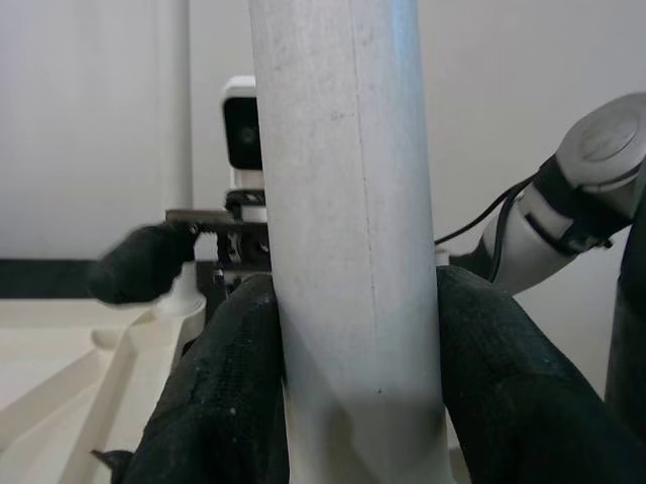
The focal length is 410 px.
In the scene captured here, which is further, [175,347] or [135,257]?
[175,347]

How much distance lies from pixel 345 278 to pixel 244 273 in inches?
4.83

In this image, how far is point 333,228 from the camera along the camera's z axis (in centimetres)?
7.6

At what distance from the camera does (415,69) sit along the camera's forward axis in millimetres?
79

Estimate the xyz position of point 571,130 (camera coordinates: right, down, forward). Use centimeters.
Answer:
(16.0, -7.3, 27.0)

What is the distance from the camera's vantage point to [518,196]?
0.987ft

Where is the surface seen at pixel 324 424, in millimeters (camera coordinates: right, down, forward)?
(-1, 35, 80)

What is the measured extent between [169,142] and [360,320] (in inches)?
16.78

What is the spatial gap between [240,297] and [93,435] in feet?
1.074

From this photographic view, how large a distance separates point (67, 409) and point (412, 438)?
384 millimetres

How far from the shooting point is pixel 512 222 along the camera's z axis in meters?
0.296

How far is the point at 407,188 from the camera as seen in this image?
0.077 m

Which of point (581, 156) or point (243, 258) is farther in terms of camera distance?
point (581, 156)

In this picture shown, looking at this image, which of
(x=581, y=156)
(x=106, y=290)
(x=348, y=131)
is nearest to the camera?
(x=348, y=131)

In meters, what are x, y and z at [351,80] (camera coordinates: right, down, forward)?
(0.004, -0.029, 0.074)

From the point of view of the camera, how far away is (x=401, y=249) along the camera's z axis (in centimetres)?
7.6

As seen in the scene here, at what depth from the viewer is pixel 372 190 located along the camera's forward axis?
7.5cm

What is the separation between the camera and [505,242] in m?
0.301

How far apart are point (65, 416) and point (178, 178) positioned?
0.249m

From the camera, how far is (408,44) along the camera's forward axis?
0.078 m

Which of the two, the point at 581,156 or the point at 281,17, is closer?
the point at 281,17

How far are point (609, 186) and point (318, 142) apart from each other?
0.239 m

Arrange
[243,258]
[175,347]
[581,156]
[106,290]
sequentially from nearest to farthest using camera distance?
[106,290]
[243,258]
[581,156]
[175,347]
